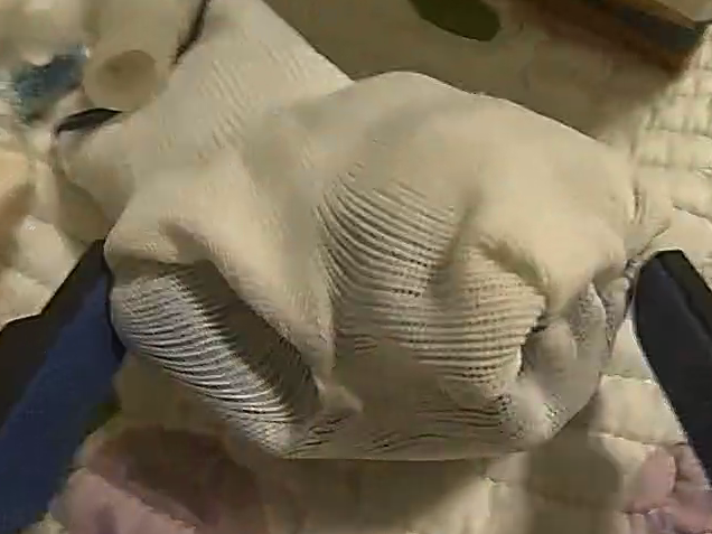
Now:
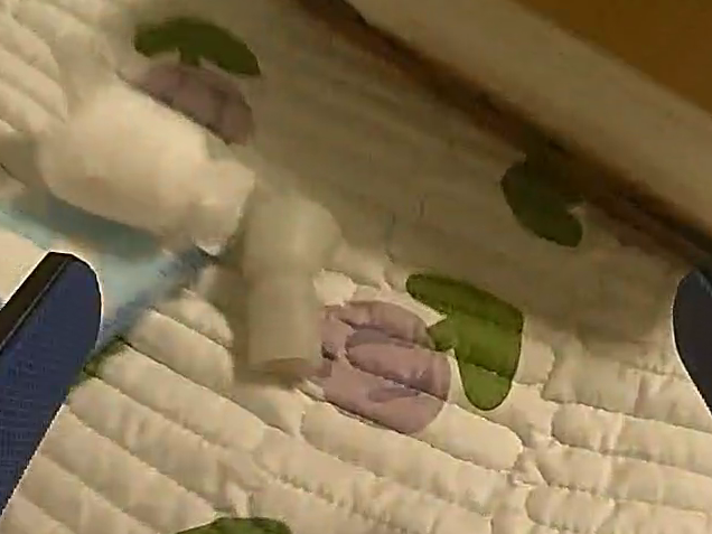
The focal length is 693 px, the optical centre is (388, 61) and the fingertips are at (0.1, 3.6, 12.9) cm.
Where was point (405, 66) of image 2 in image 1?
out of view
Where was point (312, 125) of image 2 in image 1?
out of view
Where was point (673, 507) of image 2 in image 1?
[605, 372]
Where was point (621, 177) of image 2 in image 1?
out of view
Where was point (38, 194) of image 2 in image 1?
out of view
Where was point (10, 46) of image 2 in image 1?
out of view
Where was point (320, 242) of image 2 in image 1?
[157, 35]
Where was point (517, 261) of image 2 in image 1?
[418, 60]
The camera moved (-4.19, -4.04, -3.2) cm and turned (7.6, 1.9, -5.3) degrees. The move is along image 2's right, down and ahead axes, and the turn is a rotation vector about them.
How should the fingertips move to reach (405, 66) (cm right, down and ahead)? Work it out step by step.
Same point in image 1: out of view, so can't triangulate
Estimated depth ≈ 26.2 cm
Right of the camera = (x − centre x) × depth ÷ focal length = (405 − 388) × 26.2 ÷ 693 = 0.6 cm
Down from the camera = (y − centre y) × depth ÷ focal length = (66 − 61) × 26.2 ÷ 693 = 0.2 cm
From the fingertips = (right, down, depth) − fingertips = (0.6, 0.2, 26.2) − (0.1, 3.6, 12.9) = (0.5, -3.4, 13.3) cm
Between the fingers? no
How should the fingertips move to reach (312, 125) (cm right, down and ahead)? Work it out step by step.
Same point in image 1: out of view, so can't triangulate
Estimated depth ≈ 24.6 cm
Right of the camera = (x − centre x) × depth ÷ focal length = (312 − 388) × 24.6 ÷ 693 = -2.7 cm
Down from the camera = (y − centre y) × depth ÷ focal length = (125 − 61) × 24.6 ÷ 693 = 2.3 cm
From the fingertips = (right, down, depth) − fingertips = (-2.7, 2.3, 24.6) − (0.1, 3.6, 12.9) = (-2.8, -1.3, 11.7) cm
Between the fingers? no
